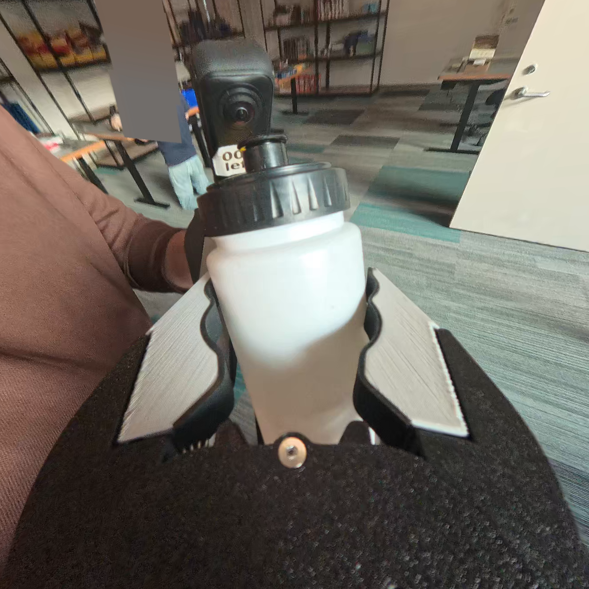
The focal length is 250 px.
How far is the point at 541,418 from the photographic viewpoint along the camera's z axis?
3.688 feet

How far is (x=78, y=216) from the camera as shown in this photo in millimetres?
266

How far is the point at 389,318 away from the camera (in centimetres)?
9.6

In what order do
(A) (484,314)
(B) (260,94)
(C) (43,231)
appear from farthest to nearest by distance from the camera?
(A) (484,314), (C) (43,231), (B) (260,94)

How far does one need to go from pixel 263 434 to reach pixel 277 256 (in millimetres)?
109

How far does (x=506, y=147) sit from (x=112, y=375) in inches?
89.19

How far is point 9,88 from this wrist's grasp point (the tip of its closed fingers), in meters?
5.144

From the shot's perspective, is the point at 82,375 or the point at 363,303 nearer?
the point at 363,303

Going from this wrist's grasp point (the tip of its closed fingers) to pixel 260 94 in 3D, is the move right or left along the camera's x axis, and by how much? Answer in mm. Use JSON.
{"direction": "left", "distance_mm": 19}

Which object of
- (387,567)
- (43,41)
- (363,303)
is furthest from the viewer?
(43,41)

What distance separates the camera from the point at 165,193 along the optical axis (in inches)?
121.94

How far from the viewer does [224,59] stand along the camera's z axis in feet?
0.412

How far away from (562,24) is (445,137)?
8.329ft

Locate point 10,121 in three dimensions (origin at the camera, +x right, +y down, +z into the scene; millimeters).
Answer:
(-259, -158, 226)

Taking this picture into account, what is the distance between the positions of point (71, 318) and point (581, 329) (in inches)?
84.99

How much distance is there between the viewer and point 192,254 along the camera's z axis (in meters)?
0.164

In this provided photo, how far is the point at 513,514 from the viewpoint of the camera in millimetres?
47

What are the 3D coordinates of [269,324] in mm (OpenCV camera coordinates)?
(-11, 12, 103)

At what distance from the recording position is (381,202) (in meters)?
2.478

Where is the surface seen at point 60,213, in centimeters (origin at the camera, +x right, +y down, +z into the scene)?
(-23.5, -8.1, 24.9)

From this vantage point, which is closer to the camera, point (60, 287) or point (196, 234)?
point (196, 234)

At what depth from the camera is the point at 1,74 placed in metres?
3.053

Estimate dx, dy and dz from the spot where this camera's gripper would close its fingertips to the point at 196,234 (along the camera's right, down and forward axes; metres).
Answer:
(-0.068, -0.027, 0.019)

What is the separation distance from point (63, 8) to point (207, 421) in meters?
5.724

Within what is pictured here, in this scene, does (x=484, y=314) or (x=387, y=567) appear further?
(x=484, y=314)

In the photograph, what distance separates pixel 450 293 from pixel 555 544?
1882 millimetres

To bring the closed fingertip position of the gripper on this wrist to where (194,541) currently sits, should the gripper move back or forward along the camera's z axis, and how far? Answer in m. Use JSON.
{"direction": "back", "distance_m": 0.113}
